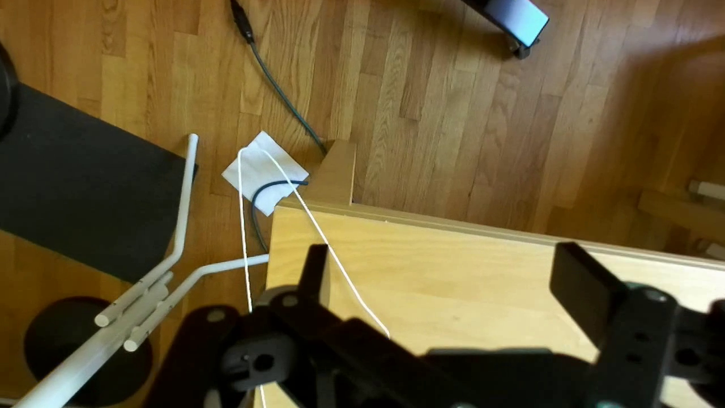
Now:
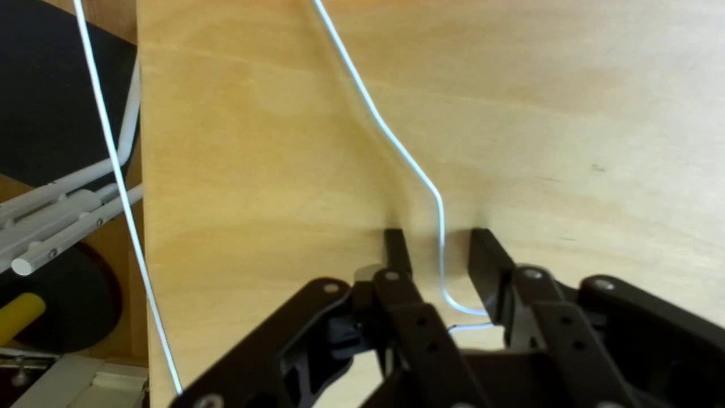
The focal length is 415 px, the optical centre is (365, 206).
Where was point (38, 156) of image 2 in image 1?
[95, 240]
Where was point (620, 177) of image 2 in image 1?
[465, 323]
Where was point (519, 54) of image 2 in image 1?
[418, 277]
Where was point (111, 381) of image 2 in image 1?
out of view
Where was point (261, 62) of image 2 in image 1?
hidden
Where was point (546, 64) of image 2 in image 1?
[429, 281]
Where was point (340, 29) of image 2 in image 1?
[347, 269]
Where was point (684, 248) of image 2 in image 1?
hidden
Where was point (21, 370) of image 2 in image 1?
out of view
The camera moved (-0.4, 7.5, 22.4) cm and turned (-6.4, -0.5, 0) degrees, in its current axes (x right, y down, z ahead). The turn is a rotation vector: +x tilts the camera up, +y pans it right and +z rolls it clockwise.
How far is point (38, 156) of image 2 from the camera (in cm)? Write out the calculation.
In image 1: (95, 240)
Lens distortion: small
Corrected for the turn = (95, 240) rotated by (6.4, 0.5, 0) degrees = (101, 194)
Disparity in x = 101 - 38 = 63 px
Pixels from centre = 101 - 365 = -264 px
Depth = (focal length * move right - pixels from centre * move ahead) / disparity = (415 * (-0.4) - (-264) * 22.4) / 63 = (-166 - (-5913.6)) / 63 = 5747.6 / 63 = 91.2 cm
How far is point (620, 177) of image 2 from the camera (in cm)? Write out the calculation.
In image 1: (465, 323)
Lens distortion: small
Corrected for the turn = (465, 323) rotated by (6.4, 0.5, 0) degrees = (466, 274)
Disparity in x = 466 - 620 = -154 px
Pixels from centre = 466 - 365 = 101 px
Depth = (focal length * move right - pixels from centre * move ahead) / disparity = (415 * (-0.4) - 101 * 22.4) / (-154) = (-166 - 2262.4) / (-154) = -2428.4 / (-154) = 15.8 cm
